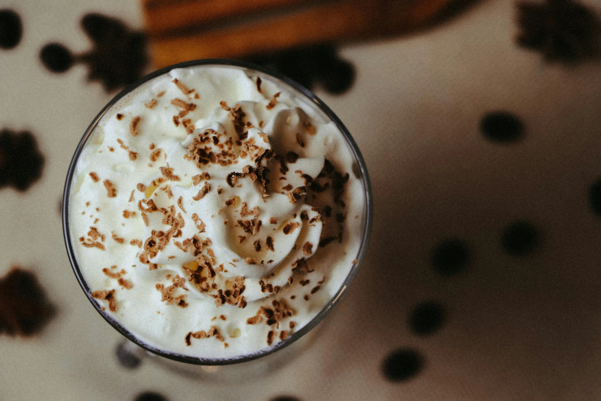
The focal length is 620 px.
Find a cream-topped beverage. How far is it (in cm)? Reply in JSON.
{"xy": [216, 212], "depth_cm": 14.0}
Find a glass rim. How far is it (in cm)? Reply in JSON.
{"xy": [330, 301], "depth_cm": 15.3}
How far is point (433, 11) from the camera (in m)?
0.197
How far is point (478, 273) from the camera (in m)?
0.193
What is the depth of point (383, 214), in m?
0.190
